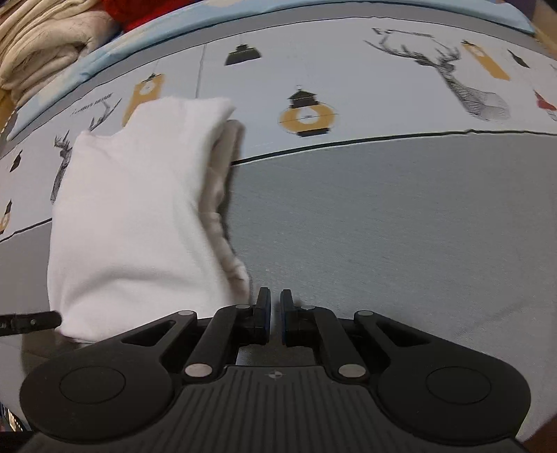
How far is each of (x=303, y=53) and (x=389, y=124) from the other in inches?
7.21

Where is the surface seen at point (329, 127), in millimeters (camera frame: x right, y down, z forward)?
(56, -112, 255)

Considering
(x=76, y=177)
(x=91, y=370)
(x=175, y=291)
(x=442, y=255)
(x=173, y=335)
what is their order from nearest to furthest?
(x=91, y=370) < (x=173, y=335) < (x=175, y=291) < (x=442, y=255) < (x=76, y=177)

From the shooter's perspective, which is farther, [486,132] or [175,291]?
[486,132]

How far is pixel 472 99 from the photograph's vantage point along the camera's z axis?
0.246m

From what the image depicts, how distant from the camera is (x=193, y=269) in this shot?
0.160m

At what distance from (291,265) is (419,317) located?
11.4 centimetres

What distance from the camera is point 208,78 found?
12.76 inches

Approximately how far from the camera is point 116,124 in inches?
12.76

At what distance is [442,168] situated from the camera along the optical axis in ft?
0.714

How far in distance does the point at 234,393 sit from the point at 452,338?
0.643 feet

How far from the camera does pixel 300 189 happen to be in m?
0.233

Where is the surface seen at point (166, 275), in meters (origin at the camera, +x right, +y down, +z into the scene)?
(-0.074, 0.028, 0.164)

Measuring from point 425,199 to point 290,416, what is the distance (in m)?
0.225

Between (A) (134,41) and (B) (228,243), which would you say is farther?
(A) (134,41)

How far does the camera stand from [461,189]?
0.207 meters

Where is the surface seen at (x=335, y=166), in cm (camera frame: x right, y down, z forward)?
(5.6, -6.3, 23.6)

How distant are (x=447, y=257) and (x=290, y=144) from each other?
0.185 metres

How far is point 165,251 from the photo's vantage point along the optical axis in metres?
0.168

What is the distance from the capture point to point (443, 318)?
17.1 cm

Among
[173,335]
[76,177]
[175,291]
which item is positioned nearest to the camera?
[173,335]

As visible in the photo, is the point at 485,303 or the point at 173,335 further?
the point at 485,303

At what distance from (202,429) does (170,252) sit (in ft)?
0.471
